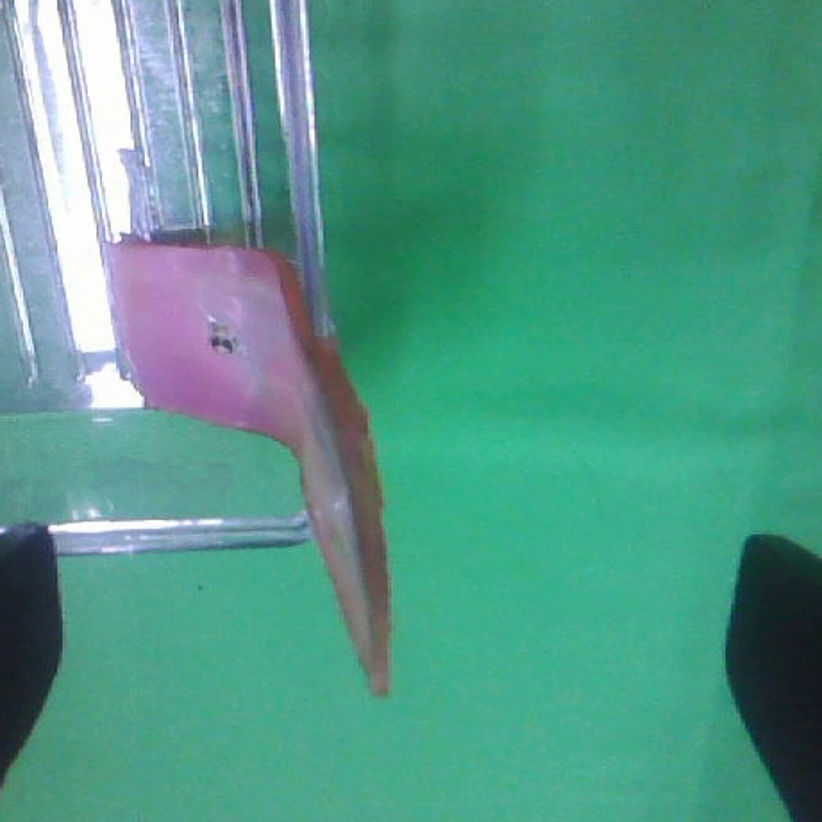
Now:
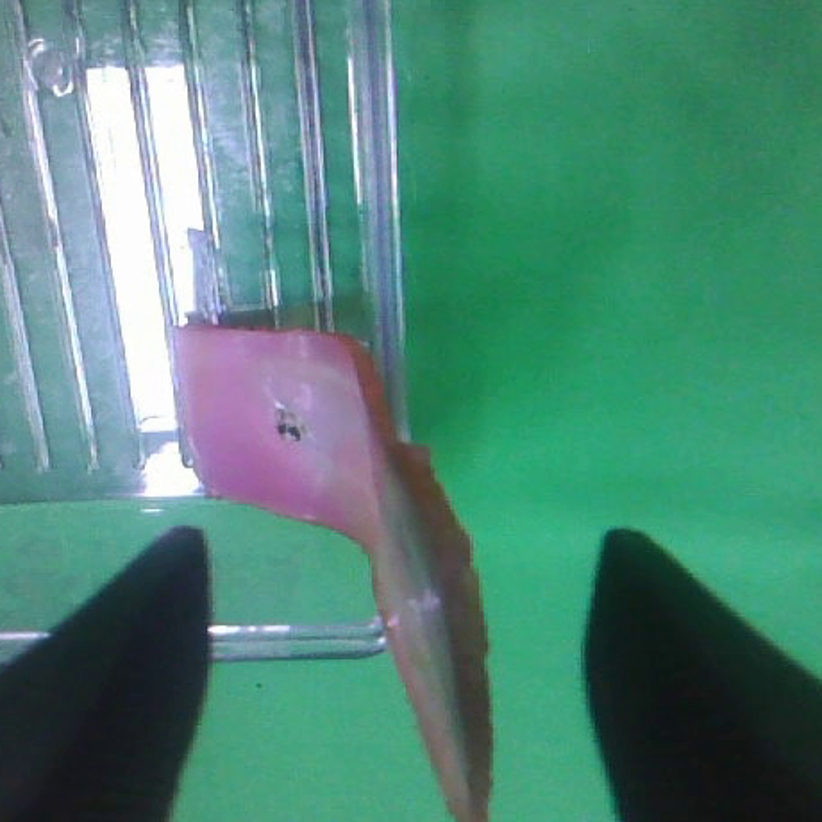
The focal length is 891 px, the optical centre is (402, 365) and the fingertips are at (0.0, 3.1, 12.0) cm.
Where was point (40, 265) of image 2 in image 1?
out of view
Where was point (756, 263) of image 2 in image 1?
[656, 187]
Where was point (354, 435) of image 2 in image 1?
[282, 346]
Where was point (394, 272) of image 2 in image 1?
[311, 187]
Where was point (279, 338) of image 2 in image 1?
[209, 254]
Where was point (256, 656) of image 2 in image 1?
[192, 546]
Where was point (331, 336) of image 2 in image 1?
[259, 252]
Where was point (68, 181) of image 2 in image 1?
[0, 99]
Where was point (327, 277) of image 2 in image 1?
[256, 197]
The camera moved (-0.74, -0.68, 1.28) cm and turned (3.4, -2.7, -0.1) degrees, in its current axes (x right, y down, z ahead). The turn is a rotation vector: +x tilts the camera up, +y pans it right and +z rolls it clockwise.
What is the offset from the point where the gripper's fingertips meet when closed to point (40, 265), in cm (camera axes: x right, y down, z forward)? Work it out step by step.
Same point in image 1: out of view, so can't triangulate
Depth by eye ≈ 18.7 cm
Right of the camera = (x − centre x) × depth / focal length = (40 − 402) × 18.7 / 891 = -7.6 cm
Down from the camera = (y − centre y) × depth / focal length = (265 − 365) × 18.7 / 891 = -2.1 cm
From the fingertips = (right, down, depth) − fingertips = (-7.6, -2.1, 18.7) − (0.0, 3.1, 12.0) = (-7.6, -5.2, 6.7) cm
Between the fingers? no
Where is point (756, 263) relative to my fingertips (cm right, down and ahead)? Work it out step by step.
Same point in image 1: (656, 187)
Lens distortion: small
Corrected for the turn = (656, 187) rotated by (-3.4, 2.7, 0.1) degrees = (700, 240)
Shift in x = 700 − 756 = -56 px
Pixels from centre = 700 − 402 = 298 px
Depth = (focal length × move right − pixels from centre × move ahead) / shift = (891 × (-0.74) − 298 × 1.28) / (-56) = (-659.34 − 381.44) / (-56) = -1040.78 / (-56) = 18.6 cm
Right of the camera = (x − centre x) × depth / focal length = (756 − 402) × 18.6 / 891 = 7.4 cm
Down from the camera = (y − centre y) × depth / focal length = (263 − 365) × 18.6 / 891 = -2.1 cm
From the fingertips = (right, down, depth) − fingertips = (7.4, -2.1, 18.6) − (0.0, 3.1, 12.0) = (7.4, -5.2, 6.6) cm
Between the fingers? no
